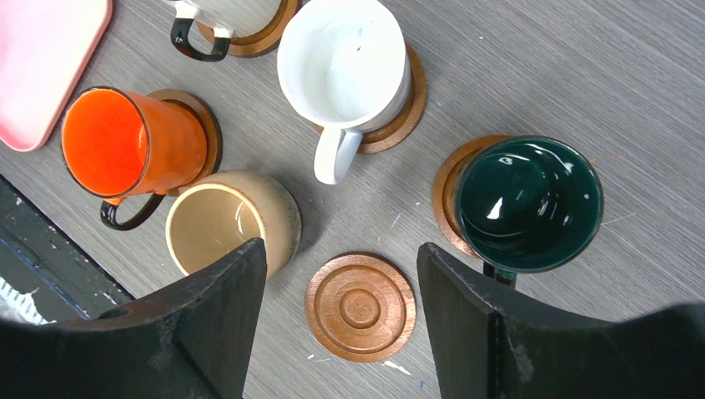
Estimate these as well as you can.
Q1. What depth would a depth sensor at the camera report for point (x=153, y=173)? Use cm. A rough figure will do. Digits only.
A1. 29

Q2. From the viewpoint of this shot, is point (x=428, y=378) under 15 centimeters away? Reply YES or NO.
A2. NO.

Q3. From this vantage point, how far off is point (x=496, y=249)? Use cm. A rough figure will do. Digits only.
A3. 27

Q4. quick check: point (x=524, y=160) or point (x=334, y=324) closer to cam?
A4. point (x=524, y=160)

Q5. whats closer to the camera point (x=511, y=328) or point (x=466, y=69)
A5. point (x=511, y=328)

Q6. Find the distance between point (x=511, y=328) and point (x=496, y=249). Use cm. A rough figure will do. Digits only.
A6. 23

